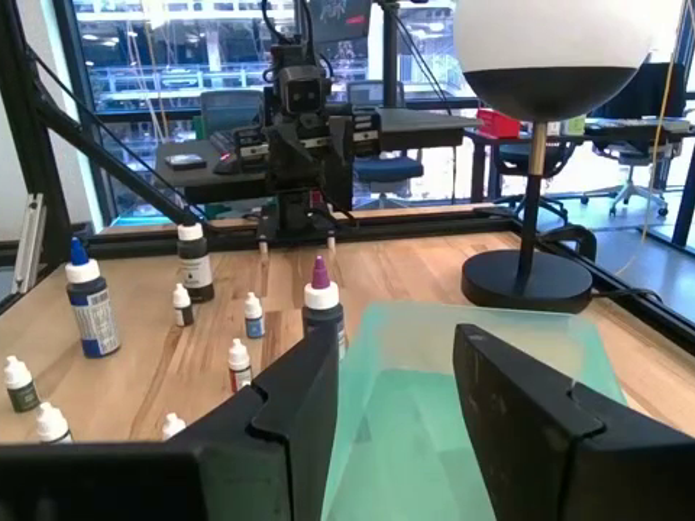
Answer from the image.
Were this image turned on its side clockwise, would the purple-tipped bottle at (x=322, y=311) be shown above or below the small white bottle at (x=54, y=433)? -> Below
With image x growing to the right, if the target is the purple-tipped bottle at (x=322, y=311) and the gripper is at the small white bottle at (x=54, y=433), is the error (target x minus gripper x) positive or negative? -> Positive
